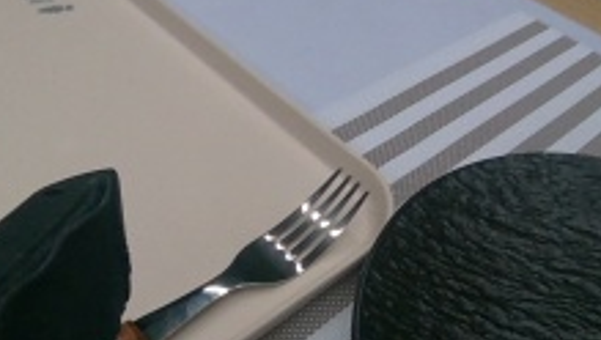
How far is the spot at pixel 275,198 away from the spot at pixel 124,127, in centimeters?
9 centimeters or so.
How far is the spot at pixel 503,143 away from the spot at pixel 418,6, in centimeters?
14 centimeters or so.
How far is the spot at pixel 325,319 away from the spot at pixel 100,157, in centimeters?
13 centimeters or so.
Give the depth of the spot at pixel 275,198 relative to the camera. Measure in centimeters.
Approximately 27 centimeters.
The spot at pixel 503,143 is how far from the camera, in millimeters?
Roughly 312 millimeters from the viewpoint.
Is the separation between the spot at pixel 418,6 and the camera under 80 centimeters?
Yes
